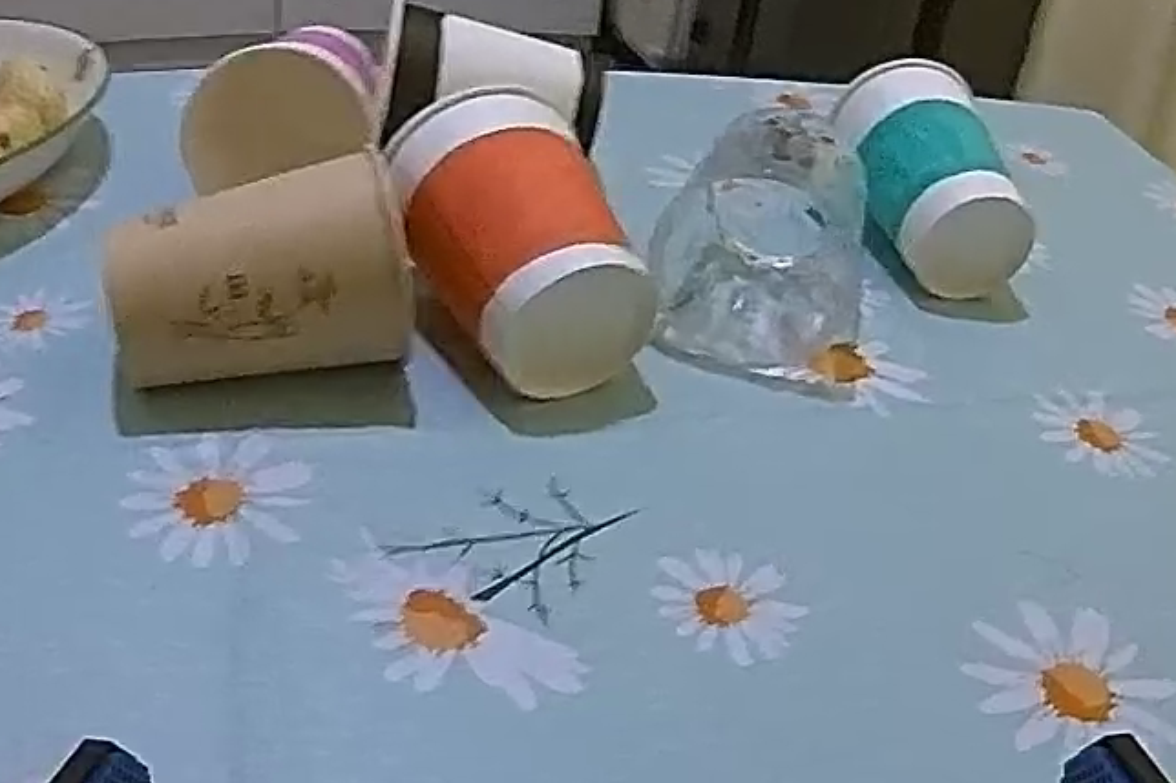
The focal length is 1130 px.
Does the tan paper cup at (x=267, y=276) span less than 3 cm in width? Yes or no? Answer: no
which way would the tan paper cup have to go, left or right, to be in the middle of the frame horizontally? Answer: right
